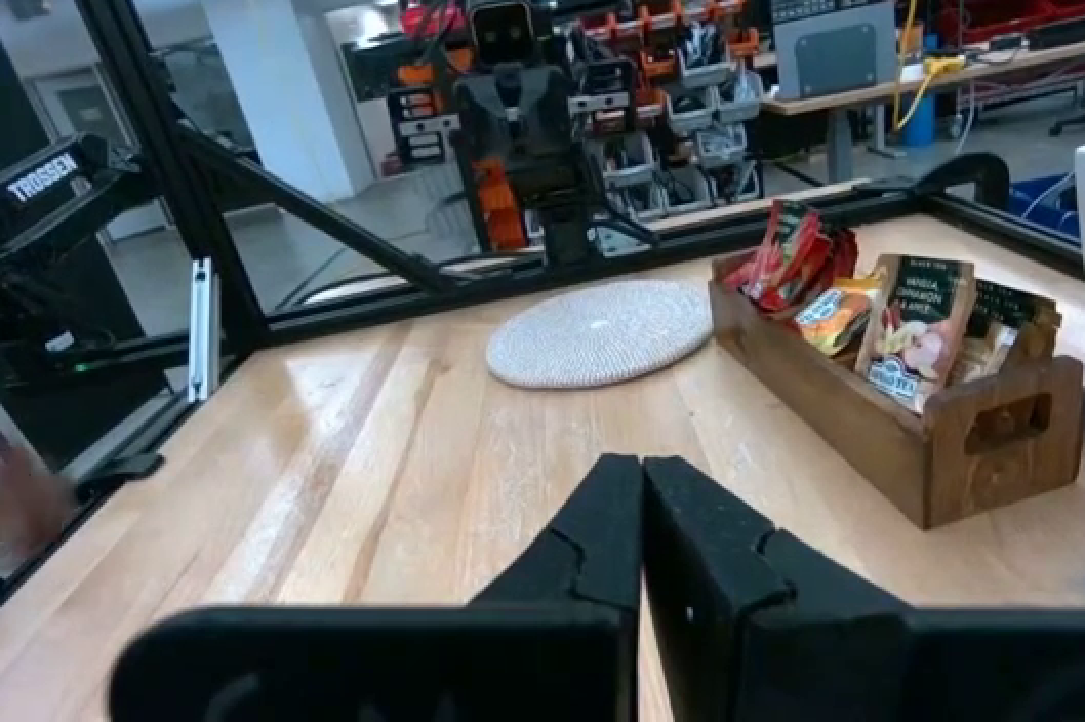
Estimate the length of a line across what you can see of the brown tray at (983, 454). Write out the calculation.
True span ≈ 20.1 cm
Edges: (741, 362), (1078, 468)
Span in pixels = sqrt((1078 - 741)^2 + (468 - 362)^2) = 353 px
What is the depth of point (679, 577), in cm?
8.0
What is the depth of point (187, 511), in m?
0.43
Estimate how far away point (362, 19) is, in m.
4.22
